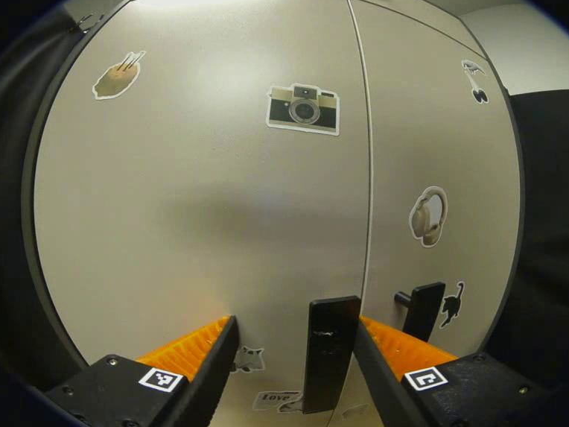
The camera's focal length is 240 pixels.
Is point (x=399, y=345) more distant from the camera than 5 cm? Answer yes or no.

yes

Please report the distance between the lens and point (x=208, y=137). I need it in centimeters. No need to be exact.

12 cm

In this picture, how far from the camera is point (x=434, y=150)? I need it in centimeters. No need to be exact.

15 cm

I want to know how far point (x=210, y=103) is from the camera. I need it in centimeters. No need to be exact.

12 cm

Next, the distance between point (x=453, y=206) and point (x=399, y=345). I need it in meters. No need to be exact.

0.13 m

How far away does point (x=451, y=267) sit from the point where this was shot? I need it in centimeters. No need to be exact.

16 cm

